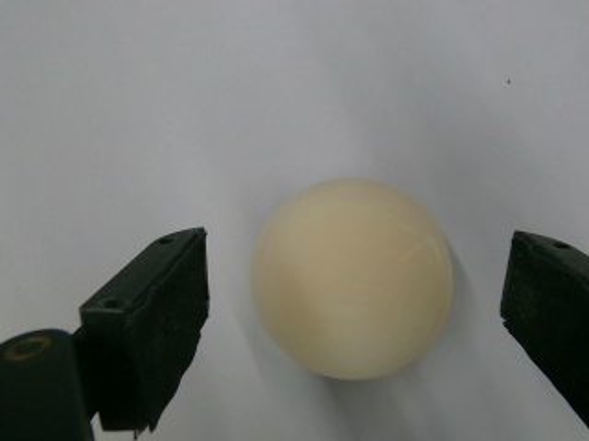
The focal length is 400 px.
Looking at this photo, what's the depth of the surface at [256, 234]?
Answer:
Close to 6.4 inches.
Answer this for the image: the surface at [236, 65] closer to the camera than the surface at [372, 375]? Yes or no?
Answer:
No.
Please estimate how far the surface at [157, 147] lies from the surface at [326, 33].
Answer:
I get 3.5 inches.
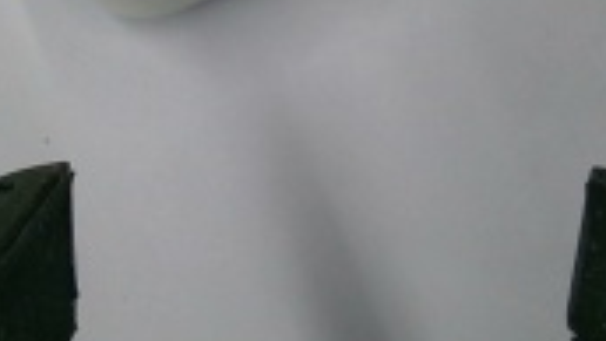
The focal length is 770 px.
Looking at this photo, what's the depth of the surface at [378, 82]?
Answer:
Close to 7.1 inches.
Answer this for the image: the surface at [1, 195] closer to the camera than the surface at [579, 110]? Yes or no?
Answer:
Yes.
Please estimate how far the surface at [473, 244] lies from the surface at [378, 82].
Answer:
I get 1.7 inches.
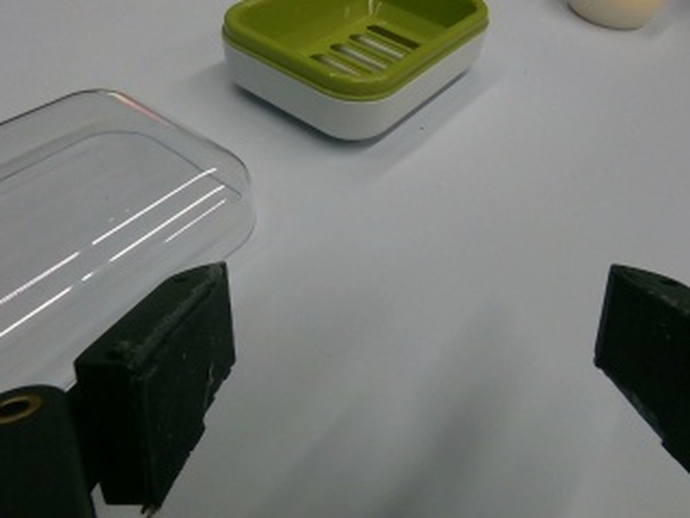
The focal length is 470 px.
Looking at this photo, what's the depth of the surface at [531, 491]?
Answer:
Close to 5.4 inches.
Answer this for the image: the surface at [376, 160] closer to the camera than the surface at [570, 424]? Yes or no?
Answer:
No.
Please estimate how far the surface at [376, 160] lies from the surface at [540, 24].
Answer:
I get 8.1 inches.
